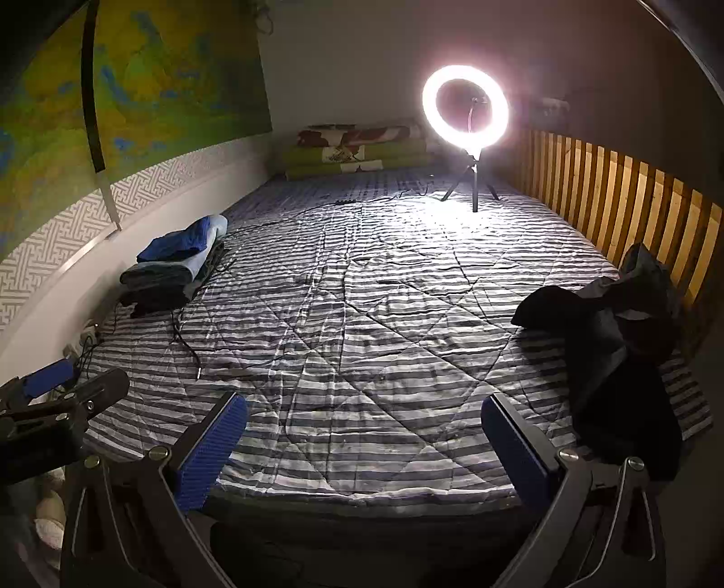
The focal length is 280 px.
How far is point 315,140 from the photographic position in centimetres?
132.3

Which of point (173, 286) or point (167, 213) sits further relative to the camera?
point (167, 213)

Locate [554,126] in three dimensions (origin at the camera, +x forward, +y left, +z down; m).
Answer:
(0.648, -0.669, -0.649)

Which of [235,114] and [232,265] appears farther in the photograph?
[235,114]

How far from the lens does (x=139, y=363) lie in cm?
39.0

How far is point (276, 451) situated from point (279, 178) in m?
1.69

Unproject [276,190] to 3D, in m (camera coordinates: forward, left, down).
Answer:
(1.308, 0.458, -0.627)

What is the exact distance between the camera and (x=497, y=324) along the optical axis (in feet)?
1.19

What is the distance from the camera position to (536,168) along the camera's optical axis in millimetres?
742

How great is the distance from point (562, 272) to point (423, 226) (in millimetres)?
346

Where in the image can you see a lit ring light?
[465, 107]

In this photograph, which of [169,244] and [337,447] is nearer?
[337,447]

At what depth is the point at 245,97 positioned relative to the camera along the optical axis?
1.09 metres

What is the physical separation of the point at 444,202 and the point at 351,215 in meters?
0.29

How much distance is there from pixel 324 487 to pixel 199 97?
1387 millimetres

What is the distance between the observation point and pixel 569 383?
0.856 feet

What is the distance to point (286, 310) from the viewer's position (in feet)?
1.47

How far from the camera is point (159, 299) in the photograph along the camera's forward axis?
1.716 ft
